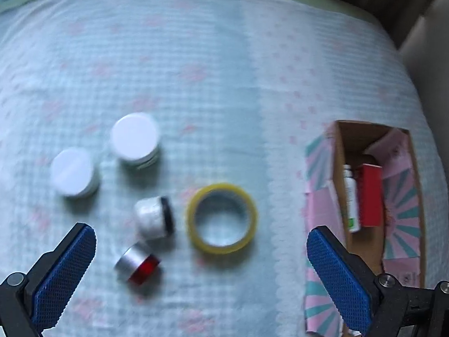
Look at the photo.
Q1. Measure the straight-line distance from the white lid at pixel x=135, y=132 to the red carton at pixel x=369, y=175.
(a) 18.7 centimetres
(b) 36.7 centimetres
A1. b

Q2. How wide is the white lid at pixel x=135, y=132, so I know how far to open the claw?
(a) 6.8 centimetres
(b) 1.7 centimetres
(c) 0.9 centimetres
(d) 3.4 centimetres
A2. a

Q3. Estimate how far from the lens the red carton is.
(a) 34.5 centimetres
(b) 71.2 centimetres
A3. a

